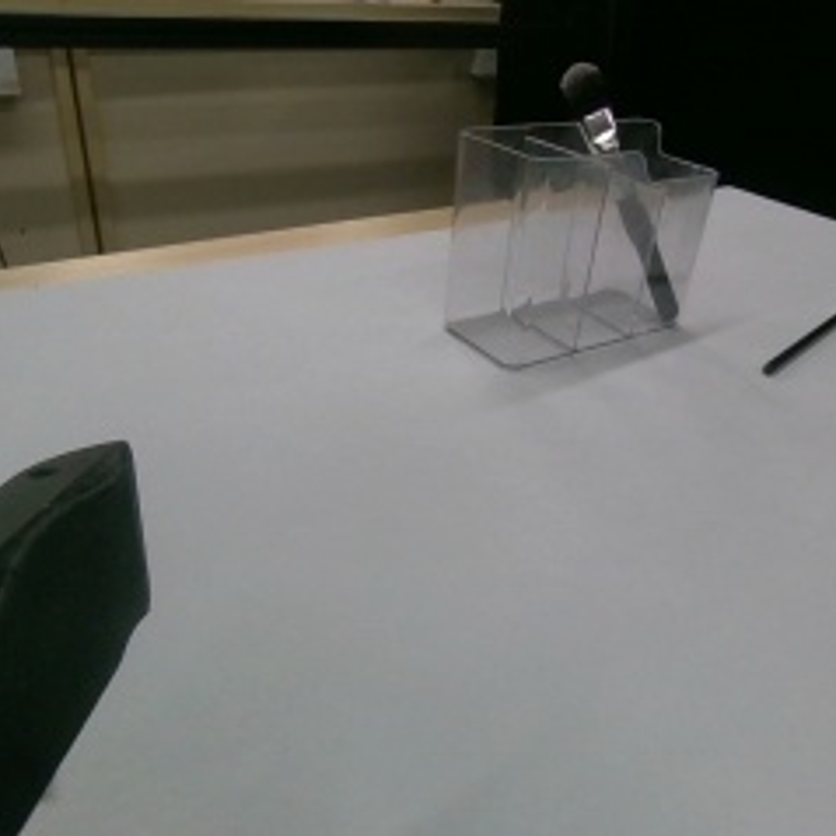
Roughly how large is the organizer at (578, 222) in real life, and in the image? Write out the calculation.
Physical span: about 11.8 cm
Edges: (580, 127), (580, 351)
Span in the image = 351 - 127 = 224 px
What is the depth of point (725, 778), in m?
0.189
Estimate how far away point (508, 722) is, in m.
0.199
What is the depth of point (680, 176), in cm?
39.8
